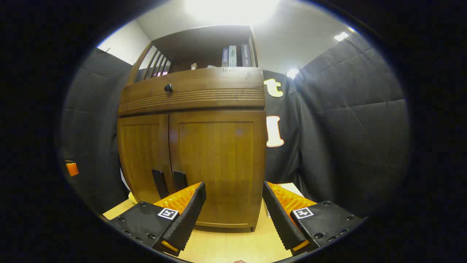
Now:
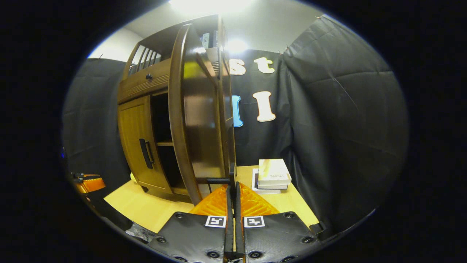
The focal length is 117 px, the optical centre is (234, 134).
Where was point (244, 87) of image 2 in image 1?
hidden
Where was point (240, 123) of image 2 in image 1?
hidden
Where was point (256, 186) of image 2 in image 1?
hidden
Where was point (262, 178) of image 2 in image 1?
hidden
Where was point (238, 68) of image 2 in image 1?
hidden
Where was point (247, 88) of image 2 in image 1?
hidden
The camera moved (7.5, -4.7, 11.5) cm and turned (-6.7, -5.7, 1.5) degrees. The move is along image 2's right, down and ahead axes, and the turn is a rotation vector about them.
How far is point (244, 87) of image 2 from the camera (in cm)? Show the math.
Match in image 1: hidden, so can't triangulate
Depth ≈ 103.4 cm
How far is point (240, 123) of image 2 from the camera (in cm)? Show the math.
Match in image 1: hidden, so can't triangulate
Depth ≈ 107.5 cm
